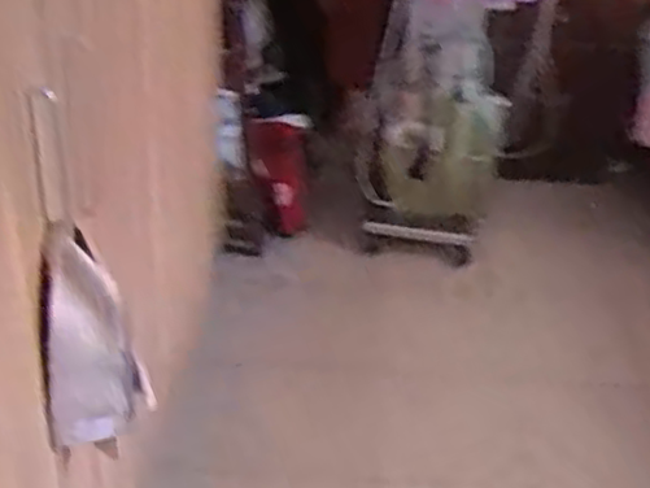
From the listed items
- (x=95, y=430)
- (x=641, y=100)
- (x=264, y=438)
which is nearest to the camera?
(x=95, y=430)

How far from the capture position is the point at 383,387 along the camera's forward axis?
6.255 feet

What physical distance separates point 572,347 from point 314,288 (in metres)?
0.59

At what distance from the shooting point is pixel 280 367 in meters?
1.92

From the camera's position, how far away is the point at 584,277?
2.03m

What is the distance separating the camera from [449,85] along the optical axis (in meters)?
1.98

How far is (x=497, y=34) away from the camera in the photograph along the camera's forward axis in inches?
74.42

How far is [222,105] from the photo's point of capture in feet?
6.50

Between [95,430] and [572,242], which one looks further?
[572,242]

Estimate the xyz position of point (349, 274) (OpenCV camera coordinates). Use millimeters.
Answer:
(59, 73, 2161)

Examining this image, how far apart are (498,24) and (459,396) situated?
0.78m

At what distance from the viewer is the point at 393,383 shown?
6.275 feet

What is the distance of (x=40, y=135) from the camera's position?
729 mm

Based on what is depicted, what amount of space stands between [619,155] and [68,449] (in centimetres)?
161.8

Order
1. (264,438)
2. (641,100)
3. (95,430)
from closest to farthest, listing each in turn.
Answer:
(95,430), (264,438), (641,100)

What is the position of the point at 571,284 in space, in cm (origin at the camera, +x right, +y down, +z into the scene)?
(55.4, 9.2, 203.1)

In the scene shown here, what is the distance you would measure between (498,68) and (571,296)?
1.740ft

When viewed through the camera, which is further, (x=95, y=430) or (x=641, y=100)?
(x=641, y=100)

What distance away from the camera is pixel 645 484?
1.66 meters

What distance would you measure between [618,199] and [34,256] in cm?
161.5

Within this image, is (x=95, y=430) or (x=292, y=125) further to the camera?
(x=292, y=125)

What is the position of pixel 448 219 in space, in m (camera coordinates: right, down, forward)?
(0.291, -0.057, 2.132)

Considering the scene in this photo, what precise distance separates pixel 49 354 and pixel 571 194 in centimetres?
164.8
